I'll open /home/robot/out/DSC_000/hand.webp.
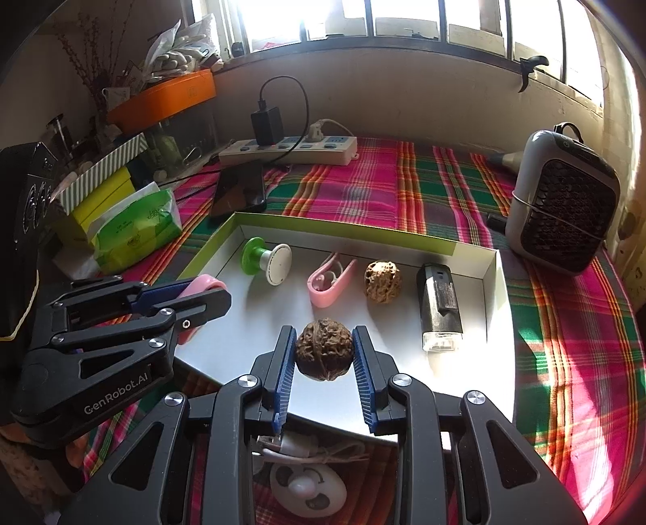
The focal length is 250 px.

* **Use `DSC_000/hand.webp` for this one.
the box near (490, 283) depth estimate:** 16.5 centimetres
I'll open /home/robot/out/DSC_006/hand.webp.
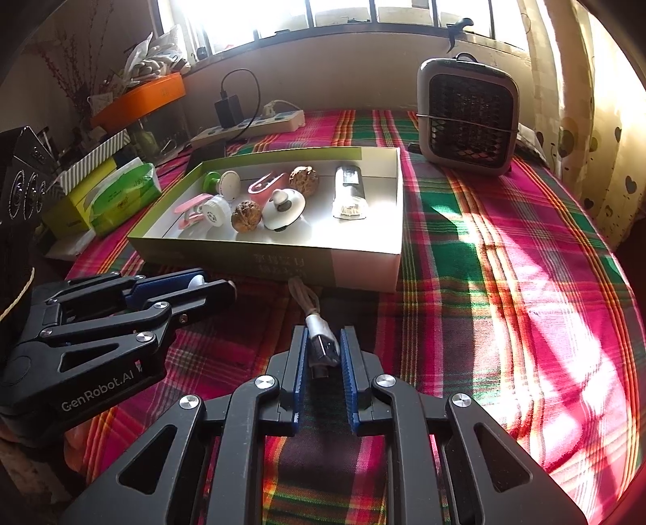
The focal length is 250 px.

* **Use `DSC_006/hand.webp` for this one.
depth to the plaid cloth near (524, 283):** 13.8 centimetres
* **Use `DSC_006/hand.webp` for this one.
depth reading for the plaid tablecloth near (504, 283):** 14.3 centimetres
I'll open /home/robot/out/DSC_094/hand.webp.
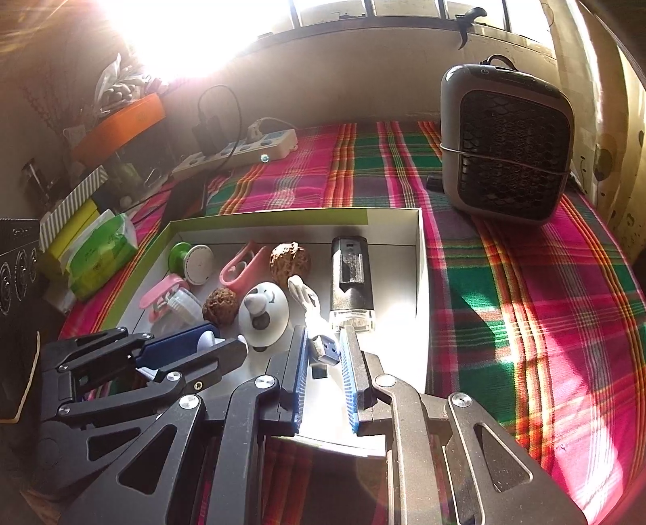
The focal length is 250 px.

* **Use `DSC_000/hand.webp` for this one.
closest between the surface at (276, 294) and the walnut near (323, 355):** the walnut near (323, 355)
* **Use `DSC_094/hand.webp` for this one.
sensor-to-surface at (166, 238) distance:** 22.3 centimetres
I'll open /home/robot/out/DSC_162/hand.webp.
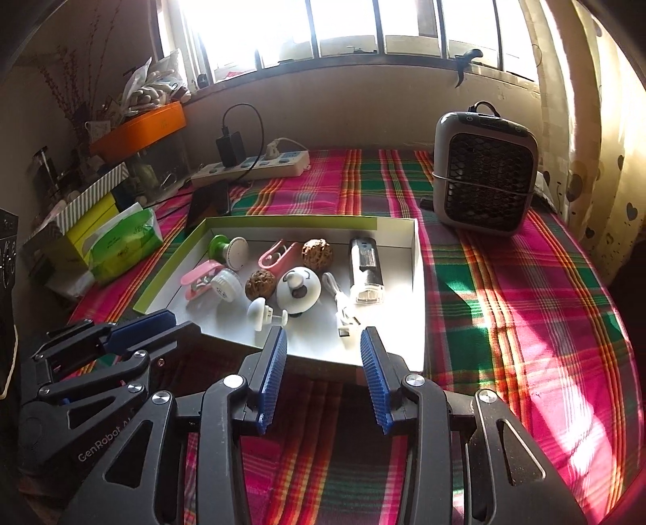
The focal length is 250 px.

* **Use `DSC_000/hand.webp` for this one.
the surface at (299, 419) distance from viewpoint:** 10.7 centimetres
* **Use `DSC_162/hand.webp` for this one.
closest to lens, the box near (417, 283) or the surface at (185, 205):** the box near (417, 283)
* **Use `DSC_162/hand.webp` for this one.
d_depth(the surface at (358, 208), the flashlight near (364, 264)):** 10.8 centimetres
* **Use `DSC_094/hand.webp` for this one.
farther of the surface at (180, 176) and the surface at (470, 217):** the surface at (180, 176)
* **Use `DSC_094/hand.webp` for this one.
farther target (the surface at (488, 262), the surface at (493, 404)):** the surface at (488, 262)
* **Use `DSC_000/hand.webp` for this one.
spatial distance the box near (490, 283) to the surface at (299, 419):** 16.9 centimetres
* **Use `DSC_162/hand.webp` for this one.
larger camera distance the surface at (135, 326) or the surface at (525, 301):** the surface at (525, 301)
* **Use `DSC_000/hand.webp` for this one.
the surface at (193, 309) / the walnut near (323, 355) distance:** 7.7 centimetres
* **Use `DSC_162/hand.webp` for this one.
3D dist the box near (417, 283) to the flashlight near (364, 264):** 4.8 centimetres
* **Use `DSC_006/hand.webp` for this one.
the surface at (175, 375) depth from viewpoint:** 13.3 centimetres
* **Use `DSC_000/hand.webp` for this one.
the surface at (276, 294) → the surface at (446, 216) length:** 20.0 centimetres
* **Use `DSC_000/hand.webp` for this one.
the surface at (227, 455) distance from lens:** 4.6 centimetres
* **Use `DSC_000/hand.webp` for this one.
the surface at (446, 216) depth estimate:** 24.8 centimetres
